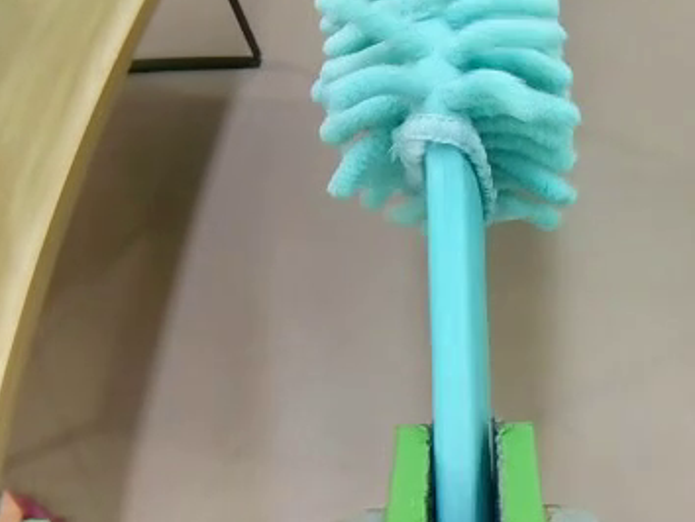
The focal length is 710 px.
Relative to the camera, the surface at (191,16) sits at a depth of 24.2 in.
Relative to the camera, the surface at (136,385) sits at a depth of 18.5 in.
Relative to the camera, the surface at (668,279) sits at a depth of 16.6 in.
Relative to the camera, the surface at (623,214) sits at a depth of 17.6 in.
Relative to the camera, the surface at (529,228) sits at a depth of 18.0 in.
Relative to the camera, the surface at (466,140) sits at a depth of 5.8 in.
